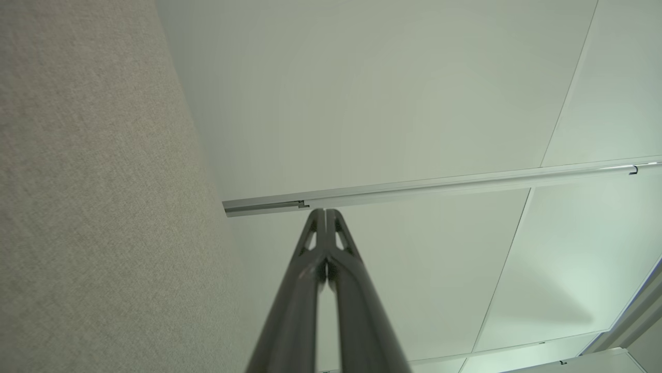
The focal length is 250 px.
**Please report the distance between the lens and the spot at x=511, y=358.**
145.1 cm

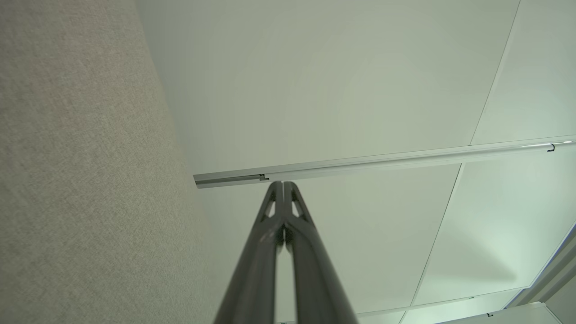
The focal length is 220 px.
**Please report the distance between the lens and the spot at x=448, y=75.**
66.1 cm

